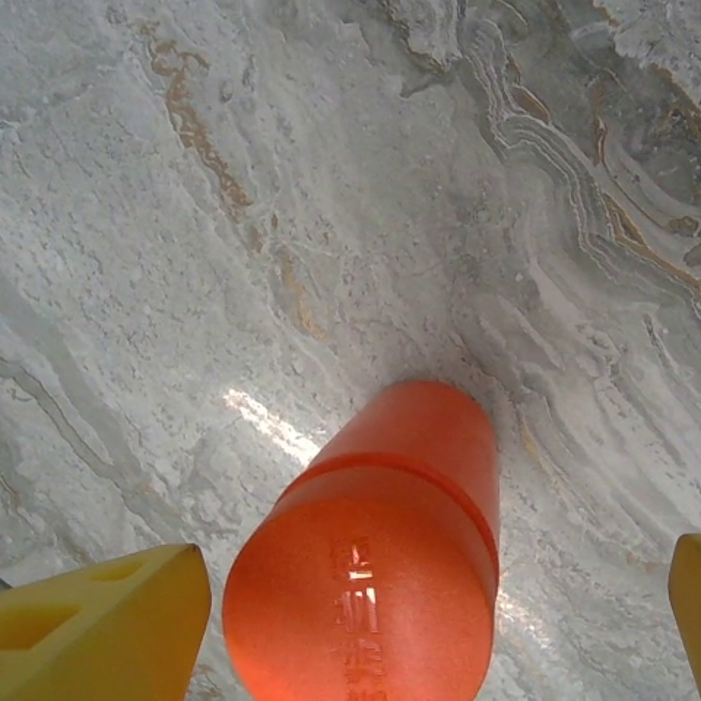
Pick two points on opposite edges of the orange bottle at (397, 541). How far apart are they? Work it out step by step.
Physical size: about 5.0 cm
Opposite edges: (249, 541), (497, 541)
Apparent size = 497 - 249 = 248 px
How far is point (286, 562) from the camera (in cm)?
10.2
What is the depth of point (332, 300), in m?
0.205
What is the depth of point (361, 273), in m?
0.202
